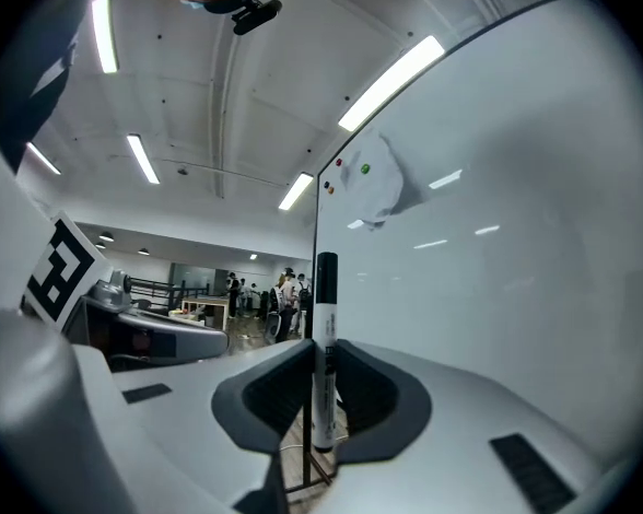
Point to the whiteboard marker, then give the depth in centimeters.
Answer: 323,352, 11 centimetres
